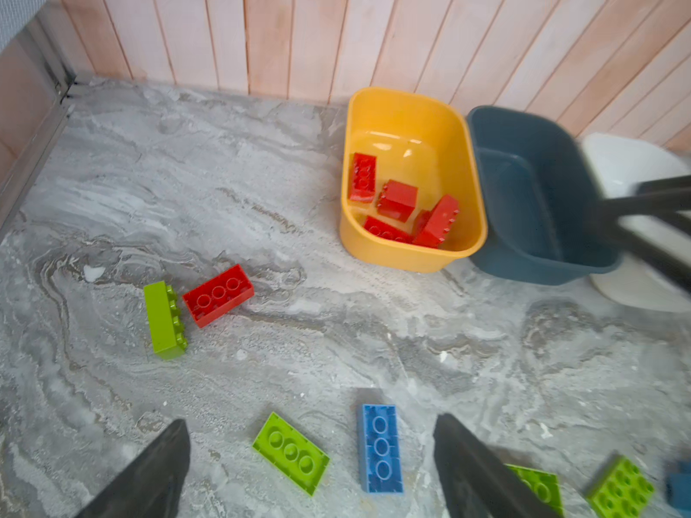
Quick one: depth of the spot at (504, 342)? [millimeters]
Around 355 mm.
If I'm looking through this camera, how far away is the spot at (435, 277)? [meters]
Close to 0.374 m.
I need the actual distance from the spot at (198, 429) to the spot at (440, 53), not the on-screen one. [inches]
Roughly 22.1 in.
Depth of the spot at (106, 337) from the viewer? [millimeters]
Close to 256 mm.
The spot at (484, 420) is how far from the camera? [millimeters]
I'd say 310 mm.
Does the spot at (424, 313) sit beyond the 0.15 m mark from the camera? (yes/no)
yes
